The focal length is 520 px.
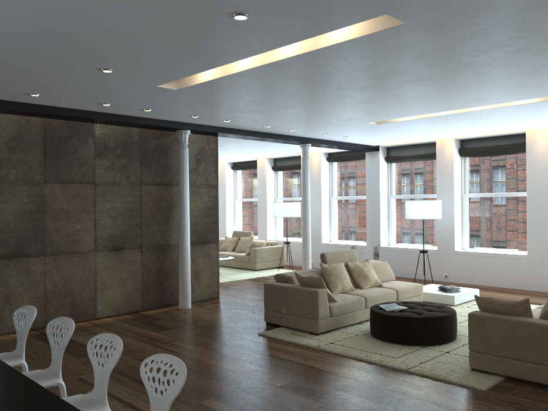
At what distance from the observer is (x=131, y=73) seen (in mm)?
5205

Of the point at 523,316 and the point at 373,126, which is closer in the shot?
the point at 523,316

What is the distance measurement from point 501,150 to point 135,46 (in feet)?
26.8

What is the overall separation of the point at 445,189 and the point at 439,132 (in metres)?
1.64

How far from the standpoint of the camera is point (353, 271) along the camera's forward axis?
7900 mm

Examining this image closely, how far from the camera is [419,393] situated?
4557mm

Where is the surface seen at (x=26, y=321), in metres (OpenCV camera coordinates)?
(-2.03, 0.95, 4.30)

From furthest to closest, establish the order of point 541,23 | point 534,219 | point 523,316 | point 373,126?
1. point 534,219
2. point 373,126
3. point 523,316
4. point 541,23

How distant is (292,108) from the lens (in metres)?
7.18

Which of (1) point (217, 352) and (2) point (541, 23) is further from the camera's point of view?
(1) point (217, 352)

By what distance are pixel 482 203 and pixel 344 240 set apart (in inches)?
145

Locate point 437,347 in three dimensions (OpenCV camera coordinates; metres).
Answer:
(1.87, 1.62, 5.93)

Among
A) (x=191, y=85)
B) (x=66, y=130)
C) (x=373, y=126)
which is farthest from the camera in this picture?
(x=373, y=126)

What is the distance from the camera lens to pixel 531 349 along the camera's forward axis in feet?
15.3

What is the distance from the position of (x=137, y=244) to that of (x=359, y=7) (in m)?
5.77

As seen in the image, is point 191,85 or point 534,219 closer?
point 191,85

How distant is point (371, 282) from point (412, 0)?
519 cm

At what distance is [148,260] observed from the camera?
8320 mm

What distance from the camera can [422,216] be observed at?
390 inches

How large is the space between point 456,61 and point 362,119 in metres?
3.35

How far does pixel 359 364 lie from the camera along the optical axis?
5394 millimetres

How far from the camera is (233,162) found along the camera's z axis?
52.7 ft

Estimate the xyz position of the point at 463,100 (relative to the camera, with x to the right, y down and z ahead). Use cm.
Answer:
(246, -136, 670)
